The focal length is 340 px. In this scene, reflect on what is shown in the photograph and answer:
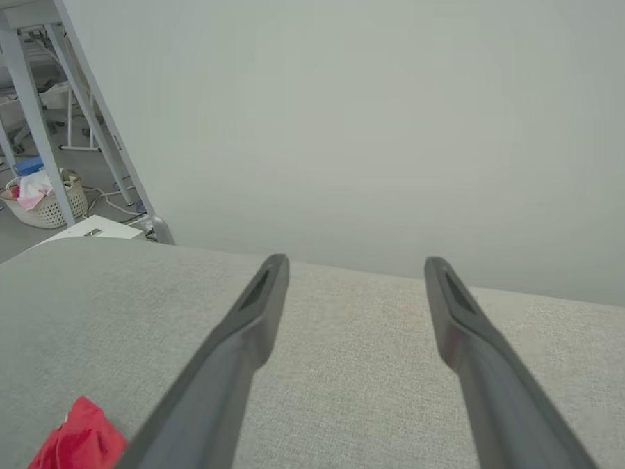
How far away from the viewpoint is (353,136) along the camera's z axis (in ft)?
1.915

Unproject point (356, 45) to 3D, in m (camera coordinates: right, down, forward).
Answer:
(0.065, -0.280, 0.499)

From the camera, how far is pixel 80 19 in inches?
26.37

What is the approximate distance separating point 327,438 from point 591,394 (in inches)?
9.59

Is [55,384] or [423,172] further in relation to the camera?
[423,172]

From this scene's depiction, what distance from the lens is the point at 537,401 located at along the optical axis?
60 millimetres

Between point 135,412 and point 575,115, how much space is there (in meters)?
0.633

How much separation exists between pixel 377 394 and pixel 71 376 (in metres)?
0.320

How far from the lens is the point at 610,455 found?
0.242 meters

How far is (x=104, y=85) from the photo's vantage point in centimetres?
74.1

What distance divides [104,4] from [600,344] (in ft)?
2.997

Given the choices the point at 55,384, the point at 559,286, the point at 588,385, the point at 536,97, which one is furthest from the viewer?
the point at 559,286

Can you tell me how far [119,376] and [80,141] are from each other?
2729 millimetres

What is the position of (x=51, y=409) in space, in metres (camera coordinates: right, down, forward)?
(-0.255, 0.171, 0.345)

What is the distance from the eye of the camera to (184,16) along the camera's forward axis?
0.581 metres

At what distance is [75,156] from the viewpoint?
7.484 ft

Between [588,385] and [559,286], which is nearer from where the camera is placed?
[588,385]

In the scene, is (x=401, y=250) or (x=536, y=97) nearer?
(x=536, y=97)

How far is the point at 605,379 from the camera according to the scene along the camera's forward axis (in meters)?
0.295

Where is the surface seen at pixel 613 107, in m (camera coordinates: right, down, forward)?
(0.401, -0.170, 0.412)

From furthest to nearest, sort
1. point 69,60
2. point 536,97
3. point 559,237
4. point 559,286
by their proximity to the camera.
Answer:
point 69,60 → point 559,286 → point 559,237 → point 536,97

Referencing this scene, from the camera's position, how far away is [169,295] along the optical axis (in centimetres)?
46.5

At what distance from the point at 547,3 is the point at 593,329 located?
0.393 metres
